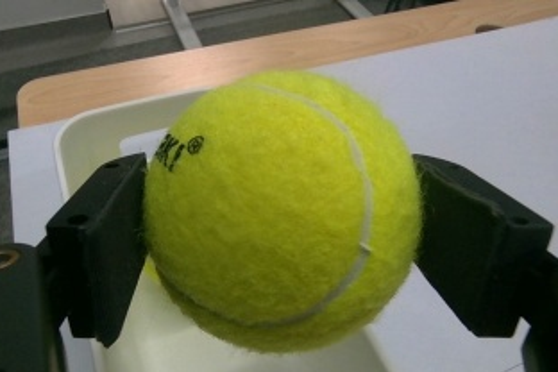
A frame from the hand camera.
Query: From where the camera sits, is the white plastic bin seen at (x=81, y=135) farther or closer than the yellow-green tennis ball?
Result: farther
Query: To drag the white plastic bin seen at (x=81, y=135) across to the yellow-green tennis ball, does it go up or down in the image?
Result: down
Query: Moving the white plastic bin seen at (x=81, y=135) toward the yellow-green tennis ball: is that a move to the left or to the right in this view?
Result: right
Query: If the fingers spread to 5 inches, is the yellow-green tennis ball narrow enough for them? Write 1 for yes and 0 for no.
Result: 1
